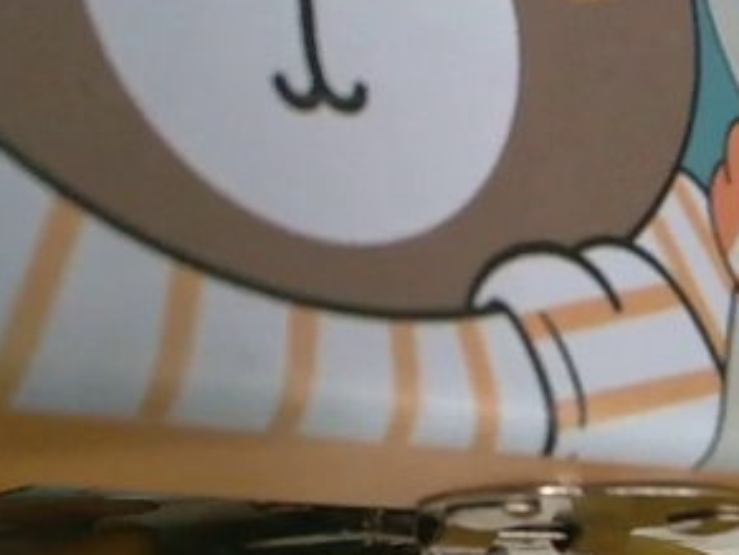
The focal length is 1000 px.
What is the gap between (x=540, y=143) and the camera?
2.02 inches

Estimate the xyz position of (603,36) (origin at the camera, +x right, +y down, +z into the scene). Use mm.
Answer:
(13, -14, 56)

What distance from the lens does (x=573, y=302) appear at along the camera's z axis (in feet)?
0.162

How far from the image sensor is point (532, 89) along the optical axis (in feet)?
0.171

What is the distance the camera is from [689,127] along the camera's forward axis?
0.187ft

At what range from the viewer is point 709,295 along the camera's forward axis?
0.053 m

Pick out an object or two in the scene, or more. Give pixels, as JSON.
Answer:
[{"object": "metal hasp", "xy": [593, 510]}]

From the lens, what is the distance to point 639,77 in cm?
5.6

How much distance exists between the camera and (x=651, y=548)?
8.6 cm

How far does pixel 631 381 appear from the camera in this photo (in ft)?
0.162

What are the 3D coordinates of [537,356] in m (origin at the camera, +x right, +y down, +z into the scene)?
(0.008, 0.004, 0.048)
